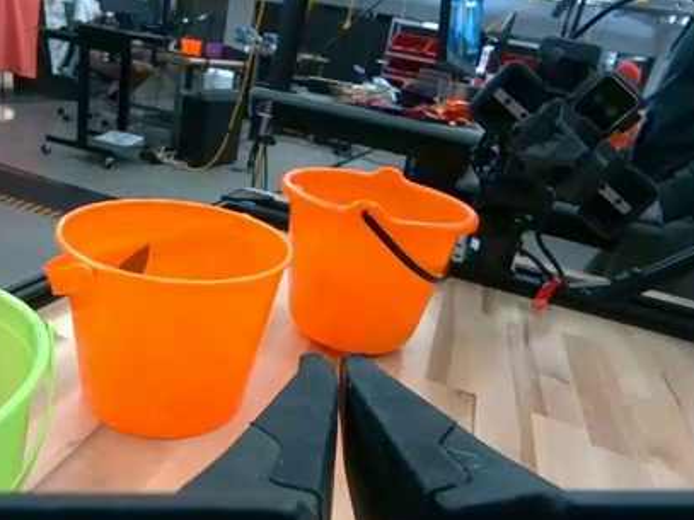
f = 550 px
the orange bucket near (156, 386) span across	13 centimetres
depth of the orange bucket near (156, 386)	32 centimetres
